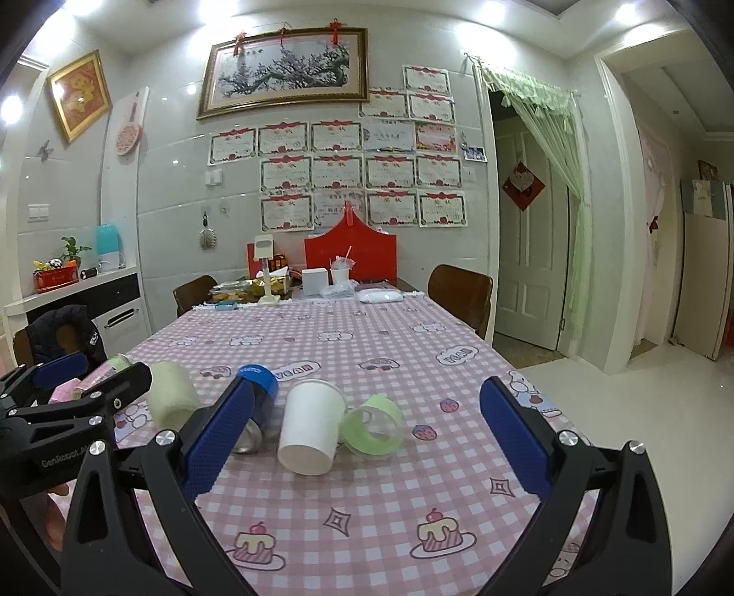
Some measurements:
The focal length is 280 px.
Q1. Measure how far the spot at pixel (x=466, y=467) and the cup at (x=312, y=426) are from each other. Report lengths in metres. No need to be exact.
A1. 0.16 metres

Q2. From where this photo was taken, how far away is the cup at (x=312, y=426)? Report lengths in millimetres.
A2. 248 millimetres

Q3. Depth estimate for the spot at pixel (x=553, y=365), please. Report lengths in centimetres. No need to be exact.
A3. 175 centimetres

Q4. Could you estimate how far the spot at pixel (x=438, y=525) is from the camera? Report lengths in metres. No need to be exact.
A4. 0.18 metres

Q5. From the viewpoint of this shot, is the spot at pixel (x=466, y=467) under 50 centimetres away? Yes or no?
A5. Yes

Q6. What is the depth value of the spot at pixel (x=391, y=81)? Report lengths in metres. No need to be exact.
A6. 1.23 metres

